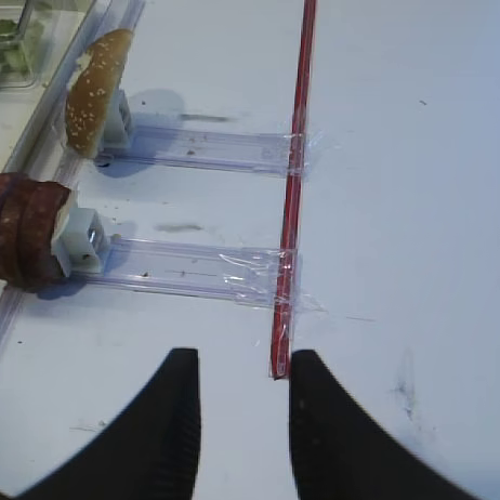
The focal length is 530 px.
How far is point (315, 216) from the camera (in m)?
0.364
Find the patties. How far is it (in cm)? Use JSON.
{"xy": [18, 229], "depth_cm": 28.8}
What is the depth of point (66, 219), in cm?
29.4
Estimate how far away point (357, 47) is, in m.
0.477
